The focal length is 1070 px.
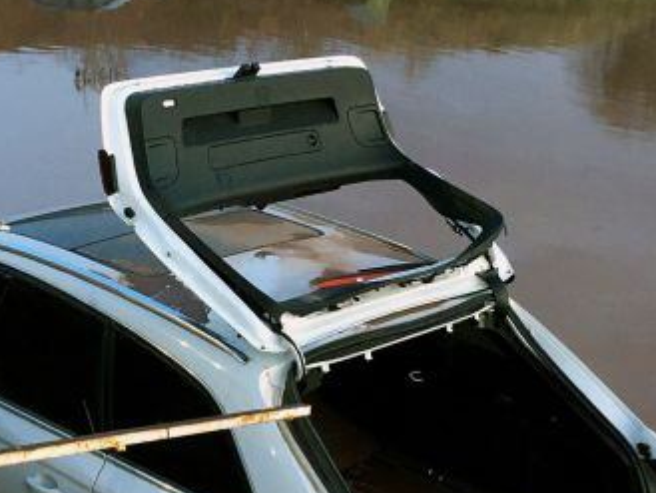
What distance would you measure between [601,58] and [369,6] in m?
6.92

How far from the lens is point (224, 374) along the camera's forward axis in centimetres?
313

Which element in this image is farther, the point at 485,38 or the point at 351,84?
the point at 485,38

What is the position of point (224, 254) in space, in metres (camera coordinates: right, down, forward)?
(-0.38, 0.03, 3.90)

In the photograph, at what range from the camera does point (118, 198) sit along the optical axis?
337 cm

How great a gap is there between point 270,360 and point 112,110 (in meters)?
0.97

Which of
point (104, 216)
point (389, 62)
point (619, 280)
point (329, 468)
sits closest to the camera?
point (329, 468)

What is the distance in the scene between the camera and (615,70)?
54.8 feet

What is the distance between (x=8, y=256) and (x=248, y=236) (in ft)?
2.91

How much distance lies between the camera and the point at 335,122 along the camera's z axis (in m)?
3.88

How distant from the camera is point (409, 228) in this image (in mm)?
8507

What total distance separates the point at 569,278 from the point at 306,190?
4.28 m

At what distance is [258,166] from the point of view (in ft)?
12.1

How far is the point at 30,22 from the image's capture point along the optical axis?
61.0ft

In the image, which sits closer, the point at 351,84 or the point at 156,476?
the point at 156,476

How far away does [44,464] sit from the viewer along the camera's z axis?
3538mm

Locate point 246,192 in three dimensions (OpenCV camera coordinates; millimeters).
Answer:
(-277, -182, 3633)

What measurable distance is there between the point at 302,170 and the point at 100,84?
1044 cm

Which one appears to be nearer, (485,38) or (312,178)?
(312,178)

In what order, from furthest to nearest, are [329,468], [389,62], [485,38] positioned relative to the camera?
[485,38] → [389,62] → [329,468]

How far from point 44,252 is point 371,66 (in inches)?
504

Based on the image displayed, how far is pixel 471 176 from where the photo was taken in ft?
33.6

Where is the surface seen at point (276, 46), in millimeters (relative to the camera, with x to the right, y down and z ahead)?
(-843, -3242, 17471)
